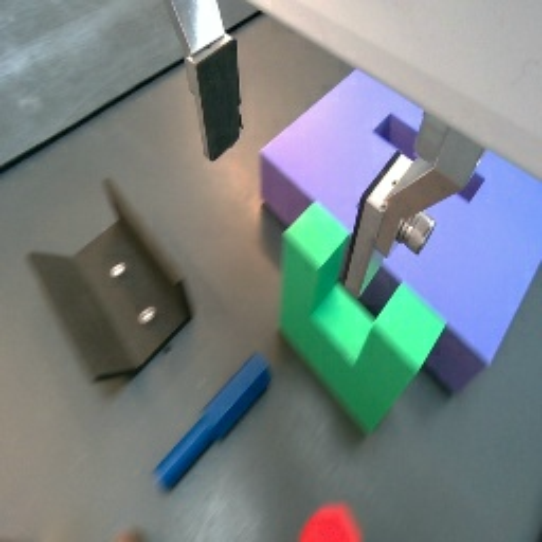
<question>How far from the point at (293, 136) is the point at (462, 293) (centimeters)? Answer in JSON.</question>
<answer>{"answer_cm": 18.3}</answer>
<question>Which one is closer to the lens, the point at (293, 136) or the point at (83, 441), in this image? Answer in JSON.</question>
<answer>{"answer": "point at (83, 441)"}</answer>
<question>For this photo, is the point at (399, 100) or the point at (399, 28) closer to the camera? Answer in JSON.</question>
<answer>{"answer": "point at (399, 28)"}</answer>
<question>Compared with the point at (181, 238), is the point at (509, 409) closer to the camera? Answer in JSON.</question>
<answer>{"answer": true}</answer>
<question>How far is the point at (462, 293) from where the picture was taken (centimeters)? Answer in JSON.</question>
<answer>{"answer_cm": 24.9}</answer>
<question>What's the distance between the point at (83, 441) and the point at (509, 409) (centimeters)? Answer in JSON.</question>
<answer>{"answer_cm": 34.0}</answer>
